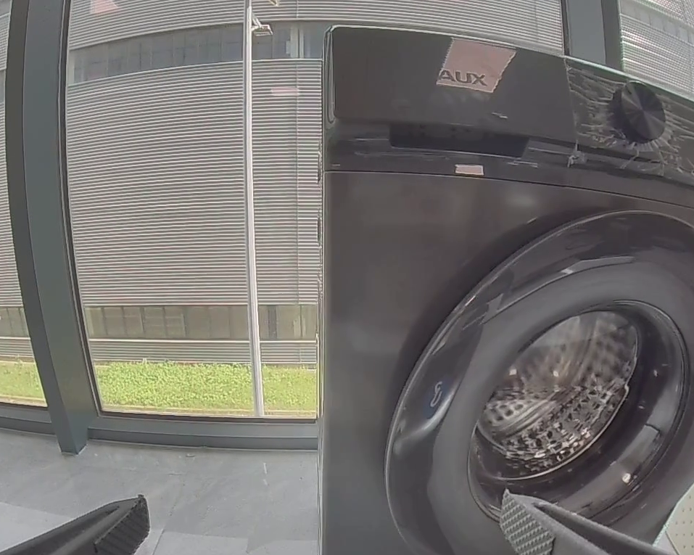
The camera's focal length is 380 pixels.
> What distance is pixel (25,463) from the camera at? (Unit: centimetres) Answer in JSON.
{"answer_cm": 78.5}
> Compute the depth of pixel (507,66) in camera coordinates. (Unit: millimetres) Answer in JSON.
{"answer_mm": 288}
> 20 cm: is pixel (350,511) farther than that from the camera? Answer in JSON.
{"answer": true}
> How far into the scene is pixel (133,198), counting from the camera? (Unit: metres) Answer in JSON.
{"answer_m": 0.905}
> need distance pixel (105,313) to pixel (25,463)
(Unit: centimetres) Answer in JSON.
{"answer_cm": 52.6}
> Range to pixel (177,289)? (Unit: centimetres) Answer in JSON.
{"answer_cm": 96.5}
